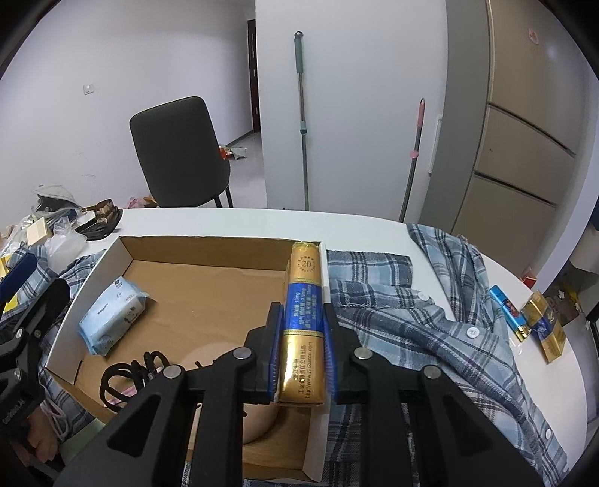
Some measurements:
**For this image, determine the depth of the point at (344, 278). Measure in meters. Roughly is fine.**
0.23 meters.

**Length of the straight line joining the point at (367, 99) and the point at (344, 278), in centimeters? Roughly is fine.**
107 centimeters.

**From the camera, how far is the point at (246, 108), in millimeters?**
3262 millimeters.

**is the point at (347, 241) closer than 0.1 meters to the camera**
No.

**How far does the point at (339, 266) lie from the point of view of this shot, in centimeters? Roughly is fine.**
24 centimeters.

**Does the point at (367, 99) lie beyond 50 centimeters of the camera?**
Yes.

